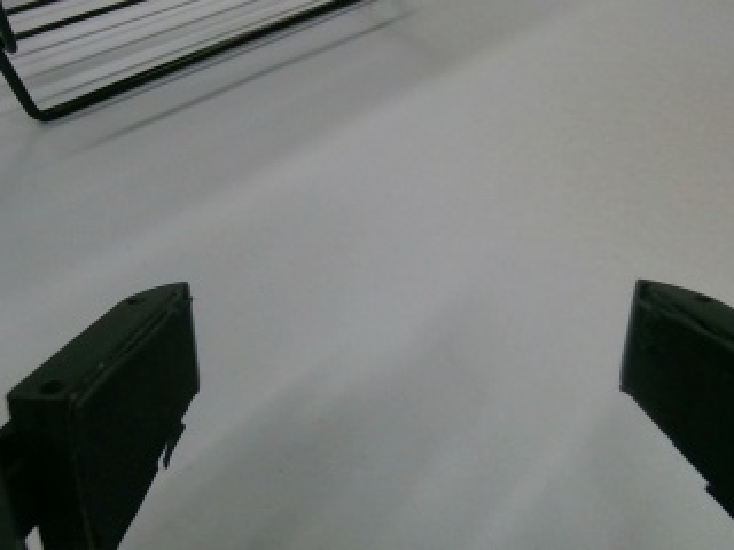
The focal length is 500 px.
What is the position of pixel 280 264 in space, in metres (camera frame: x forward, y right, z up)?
(0.162, -0.028, 0.003)

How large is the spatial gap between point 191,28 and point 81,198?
11.6 centimetres

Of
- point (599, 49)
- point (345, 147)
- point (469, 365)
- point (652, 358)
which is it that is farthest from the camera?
point (599, 49)

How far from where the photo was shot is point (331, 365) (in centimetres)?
14.2

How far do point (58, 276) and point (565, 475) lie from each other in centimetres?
15.8

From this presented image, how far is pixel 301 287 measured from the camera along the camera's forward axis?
157 mm

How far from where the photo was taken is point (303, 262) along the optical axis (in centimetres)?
16.3

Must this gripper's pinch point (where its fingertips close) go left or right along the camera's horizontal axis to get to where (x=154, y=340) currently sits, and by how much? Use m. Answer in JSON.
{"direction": "left", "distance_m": 0.041}

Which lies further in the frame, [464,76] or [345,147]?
[464,76]

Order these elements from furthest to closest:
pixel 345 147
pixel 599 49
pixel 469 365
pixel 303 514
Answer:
pixel 599 49, pixel 345 147, pixel 469 365, pixel 303 514

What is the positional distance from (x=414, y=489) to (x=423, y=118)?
0.150 meters

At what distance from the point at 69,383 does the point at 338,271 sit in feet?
0.346

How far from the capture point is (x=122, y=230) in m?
0.165

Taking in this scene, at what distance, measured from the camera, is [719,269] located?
17.5 centimetres

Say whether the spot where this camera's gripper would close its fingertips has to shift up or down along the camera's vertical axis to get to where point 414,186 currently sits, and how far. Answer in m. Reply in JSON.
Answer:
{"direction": "up", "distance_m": 0.041}

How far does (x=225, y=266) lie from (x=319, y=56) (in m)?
0.128

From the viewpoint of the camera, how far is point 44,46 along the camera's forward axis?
22.2 centimetres

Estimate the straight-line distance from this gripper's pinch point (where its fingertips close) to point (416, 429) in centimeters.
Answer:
4.0

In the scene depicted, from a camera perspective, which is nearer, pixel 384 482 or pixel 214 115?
pixel 384 482

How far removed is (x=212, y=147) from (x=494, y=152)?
112mm

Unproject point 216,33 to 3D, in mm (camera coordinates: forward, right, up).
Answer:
(239, -73, 117)

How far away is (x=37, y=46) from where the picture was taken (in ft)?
0.729

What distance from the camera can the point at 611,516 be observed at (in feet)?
0.407

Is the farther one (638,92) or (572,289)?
(638,92)

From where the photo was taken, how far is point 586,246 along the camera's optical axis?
0.176 meters

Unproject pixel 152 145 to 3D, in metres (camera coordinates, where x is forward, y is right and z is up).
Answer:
(0.190, -0.083, 0.050)

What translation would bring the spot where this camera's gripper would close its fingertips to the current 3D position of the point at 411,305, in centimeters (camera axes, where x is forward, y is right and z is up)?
(4.3, 0.6, -0.2)
